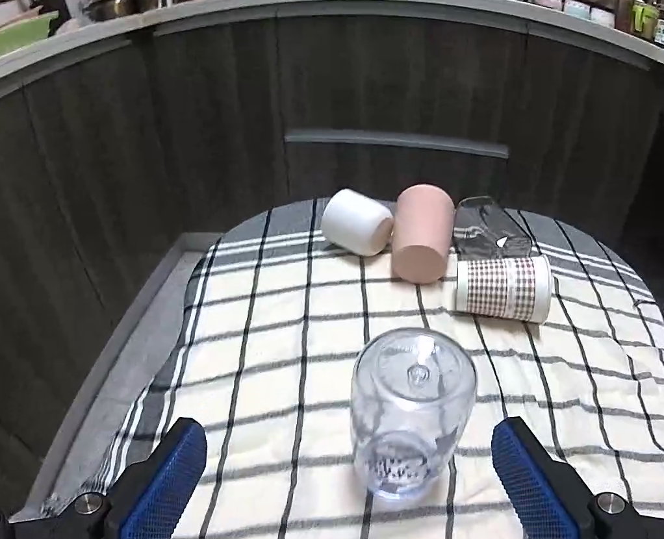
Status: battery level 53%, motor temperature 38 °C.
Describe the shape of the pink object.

It is roughly cylindrical with rounded edges.

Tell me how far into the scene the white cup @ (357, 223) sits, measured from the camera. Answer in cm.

The depth is 44.7 cm.

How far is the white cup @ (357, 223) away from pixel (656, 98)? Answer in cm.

Close to 95.5 cm.

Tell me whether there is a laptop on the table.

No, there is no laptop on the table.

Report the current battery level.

53%

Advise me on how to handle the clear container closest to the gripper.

Grip its sides gently and evenly.

